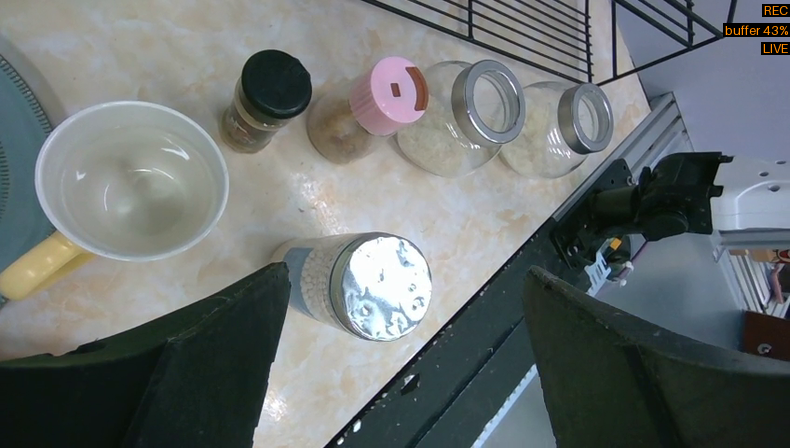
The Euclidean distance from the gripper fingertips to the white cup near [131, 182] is 23cm.
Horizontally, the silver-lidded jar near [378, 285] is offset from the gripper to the left.
